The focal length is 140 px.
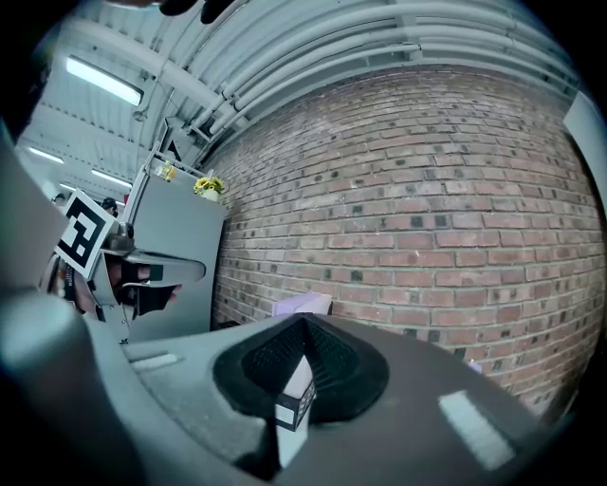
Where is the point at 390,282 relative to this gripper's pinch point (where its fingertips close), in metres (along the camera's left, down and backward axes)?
(-0.277, 0.075, -0.294)

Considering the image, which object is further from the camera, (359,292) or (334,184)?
(334,184)

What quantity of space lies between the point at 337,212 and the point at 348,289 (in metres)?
0.29

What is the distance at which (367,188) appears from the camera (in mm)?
501

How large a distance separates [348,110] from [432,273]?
905mm

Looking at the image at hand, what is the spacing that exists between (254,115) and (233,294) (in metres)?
2.02

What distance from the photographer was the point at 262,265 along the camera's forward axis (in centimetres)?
68.5

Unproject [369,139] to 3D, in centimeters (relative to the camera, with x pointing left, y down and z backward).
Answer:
(-29.5, -46.4, -53.4)

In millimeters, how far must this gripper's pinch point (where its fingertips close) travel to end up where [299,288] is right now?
470

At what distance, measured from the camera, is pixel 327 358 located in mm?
76

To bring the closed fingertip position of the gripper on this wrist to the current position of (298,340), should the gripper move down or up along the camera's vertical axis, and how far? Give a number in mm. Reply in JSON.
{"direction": "down", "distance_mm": 22}

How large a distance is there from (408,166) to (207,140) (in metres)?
2.06

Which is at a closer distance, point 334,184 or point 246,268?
point 334,184

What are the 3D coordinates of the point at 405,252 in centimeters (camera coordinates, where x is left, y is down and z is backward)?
(-31.8, 3.5, -39.5)

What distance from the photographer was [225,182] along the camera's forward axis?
114.7 cm

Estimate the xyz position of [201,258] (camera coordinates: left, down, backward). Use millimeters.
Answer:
(599, 99, -731)

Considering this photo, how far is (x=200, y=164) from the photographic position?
69.99 inches

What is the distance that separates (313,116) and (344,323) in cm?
110.9

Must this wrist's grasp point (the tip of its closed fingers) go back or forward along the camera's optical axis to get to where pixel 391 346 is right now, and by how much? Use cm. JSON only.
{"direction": "back", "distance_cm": 4.8}

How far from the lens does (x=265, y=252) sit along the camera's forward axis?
2.277 ft

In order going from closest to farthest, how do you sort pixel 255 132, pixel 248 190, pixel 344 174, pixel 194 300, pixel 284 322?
pixel 284 322 < pixel 344 174 < pixel 194 300 < pixel 248 190 < pixel 255 132

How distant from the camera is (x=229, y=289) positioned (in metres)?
0.79

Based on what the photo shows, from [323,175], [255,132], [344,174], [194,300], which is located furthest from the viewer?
[255,132]

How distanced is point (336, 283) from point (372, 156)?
1.749 ft

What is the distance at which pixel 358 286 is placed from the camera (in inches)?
17.75

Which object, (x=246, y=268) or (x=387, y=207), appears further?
(x=246, y=268)

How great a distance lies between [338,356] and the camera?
6.9 centimetres
